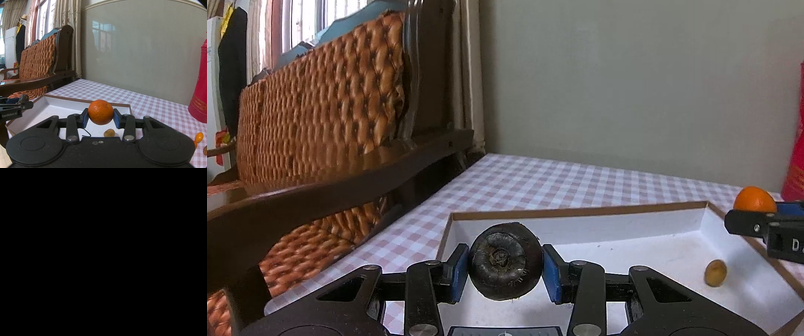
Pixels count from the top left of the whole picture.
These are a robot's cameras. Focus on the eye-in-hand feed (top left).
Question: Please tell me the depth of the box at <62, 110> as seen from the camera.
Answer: 32.4 centimeters

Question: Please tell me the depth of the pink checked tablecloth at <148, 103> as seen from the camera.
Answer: 37.7 centimeters

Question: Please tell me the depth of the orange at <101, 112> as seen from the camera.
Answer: 11.4 centimeters

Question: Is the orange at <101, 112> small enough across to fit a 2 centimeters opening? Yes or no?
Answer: No

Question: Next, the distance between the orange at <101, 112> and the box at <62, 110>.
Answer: 25.7 centimeters

